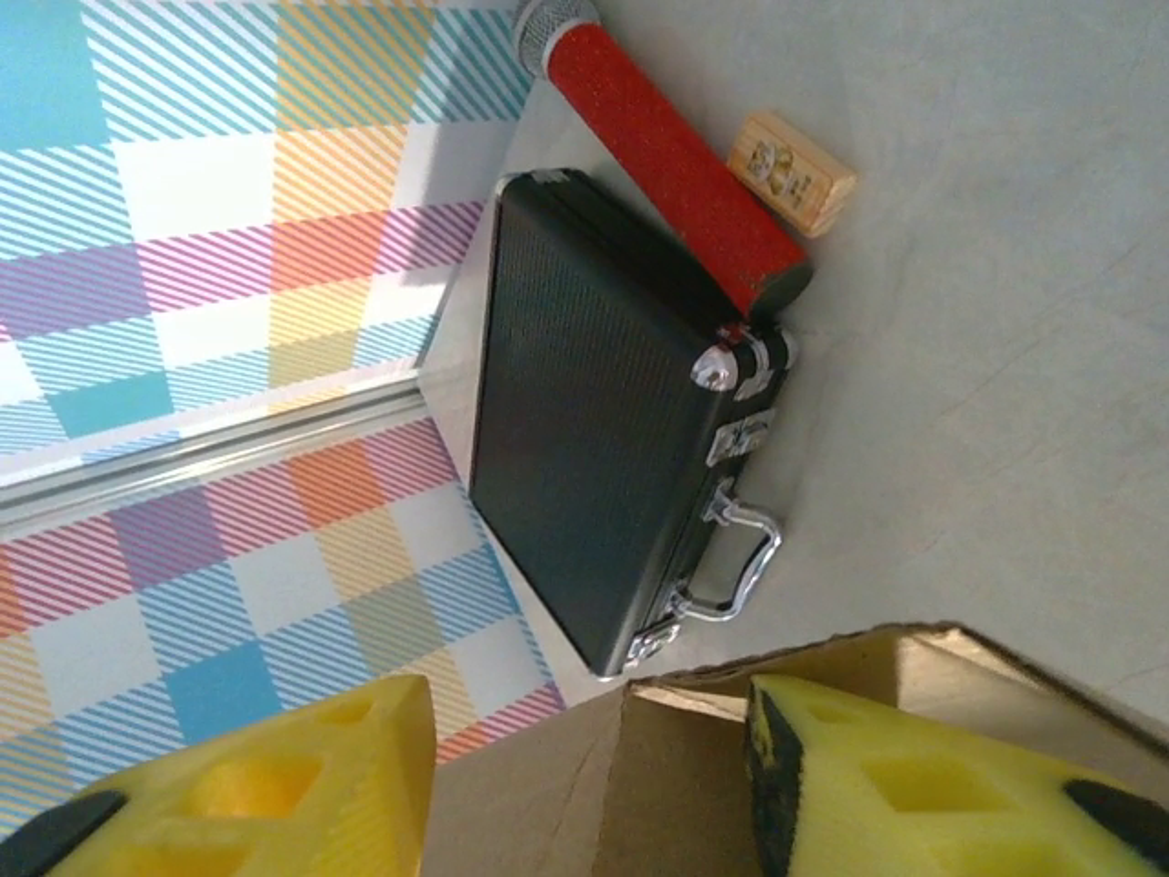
1. Quick check: width of the small wooden block near (791, 170)?
approximately 3.1 centimeters
2. how far between the small wooden block near (791, 170) and the red cylinder near (669, 156)
approximately 6.4 centimeters
3. In this picture, how far from the camera is the red cylinder near (669, 156)?
approximately 35.0 centimeters
